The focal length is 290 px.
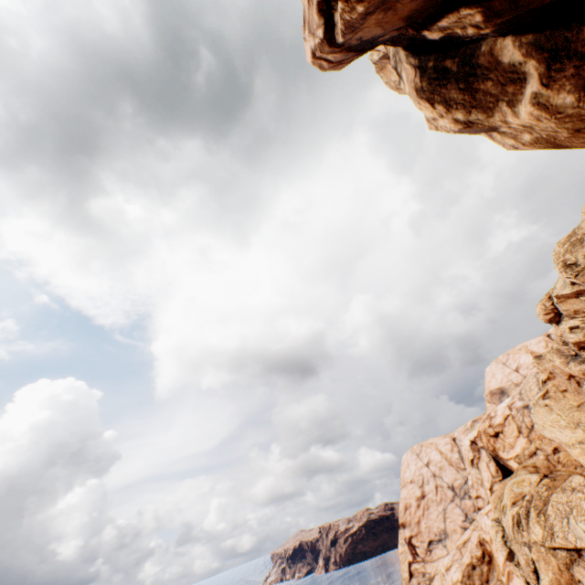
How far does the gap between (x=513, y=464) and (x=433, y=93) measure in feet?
243

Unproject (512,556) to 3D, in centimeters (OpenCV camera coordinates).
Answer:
(3236, 3882, 4306)

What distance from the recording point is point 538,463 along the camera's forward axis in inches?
1886

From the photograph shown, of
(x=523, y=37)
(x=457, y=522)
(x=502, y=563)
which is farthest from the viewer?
(x=457, y=522)

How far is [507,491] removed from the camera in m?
46.1

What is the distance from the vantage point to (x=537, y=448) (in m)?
49.4

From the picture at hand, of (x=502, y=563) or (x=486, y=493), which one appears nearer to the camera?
(x=502, y=563)

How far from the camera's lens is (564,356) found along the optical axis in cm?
3750

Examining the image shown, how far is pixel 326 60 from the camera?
7.45m

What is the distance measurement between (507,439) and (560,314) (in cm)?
3916

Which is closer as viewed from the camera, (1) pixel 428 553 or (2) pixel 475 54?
(2) pixel 475 54

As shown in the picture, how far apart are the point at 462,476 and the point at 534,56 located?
327ft

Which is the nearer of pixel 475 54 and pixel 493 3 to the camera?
pixel 493 3

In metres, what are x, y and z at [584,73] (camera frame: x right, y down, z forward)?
(4.74, -3.55, 4.75)

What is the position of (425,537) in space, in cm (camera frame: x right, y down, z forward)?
(3603, 6625, 7925)

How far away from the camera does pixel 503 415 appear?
2443 inches

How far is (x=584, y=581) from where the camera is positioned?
3431 centimetres

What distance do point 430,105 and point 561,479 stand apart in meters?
60.4

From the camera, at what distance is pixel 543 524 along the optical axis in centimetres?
3950

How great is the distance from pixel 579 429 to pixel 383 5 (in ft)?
181

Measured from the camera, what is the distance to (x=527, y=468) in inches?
1902

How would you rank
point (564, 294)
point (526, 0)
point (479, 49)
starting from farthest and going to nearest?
point (564, 294) → point (479, 49) → point (526, 0)

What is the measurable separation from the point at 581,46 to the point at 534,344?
94.5 meters
